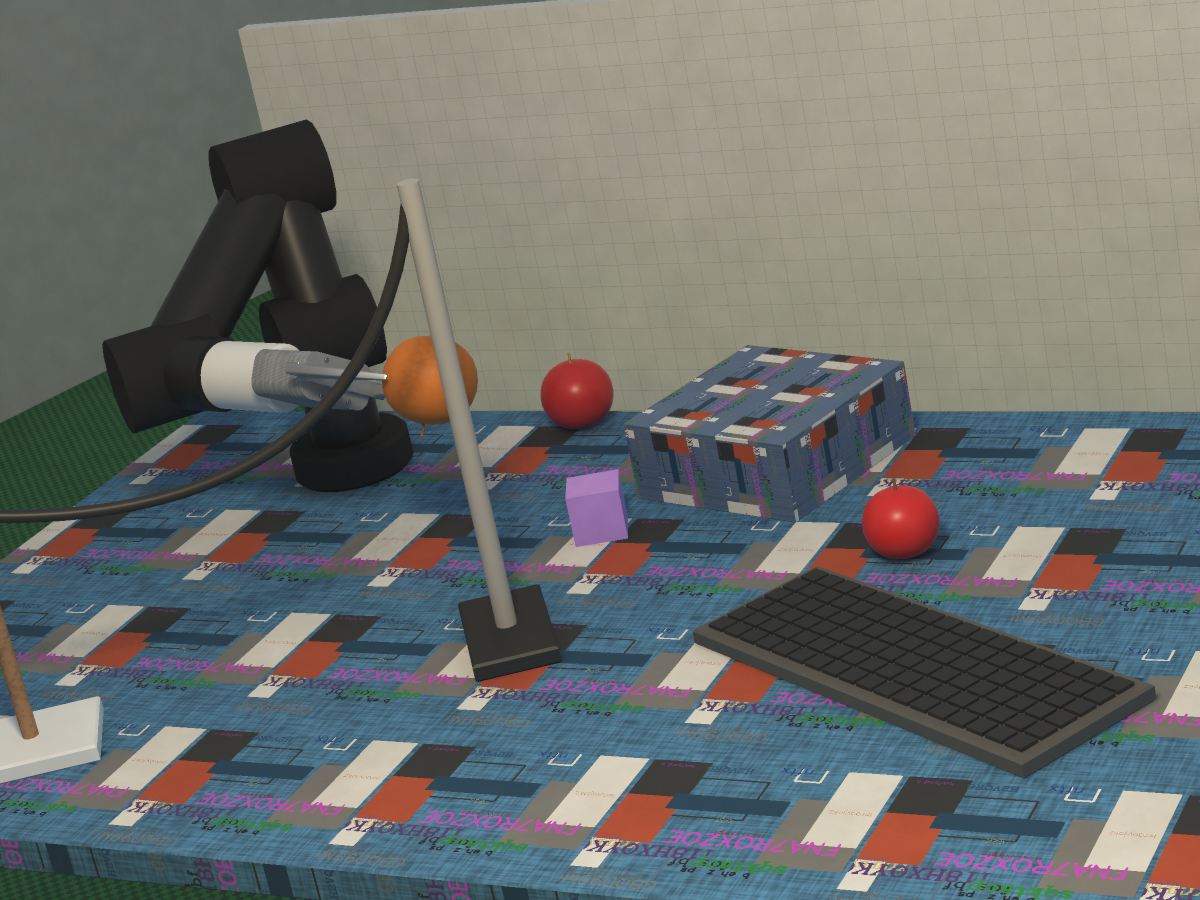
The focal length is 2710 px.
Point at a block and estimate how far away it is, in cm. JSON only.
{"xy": [596, 508], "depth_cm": 230.3}
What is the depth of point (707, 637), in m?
2.08
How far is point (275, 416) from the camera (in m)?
2.76
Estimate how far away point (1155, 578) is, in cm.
206.0
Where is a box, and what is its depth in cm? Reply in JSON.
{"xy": [770, 432], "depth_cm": 227.9}
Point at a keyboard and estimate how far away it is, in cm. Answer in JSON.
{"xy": [926, 669], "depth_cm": 195.8}
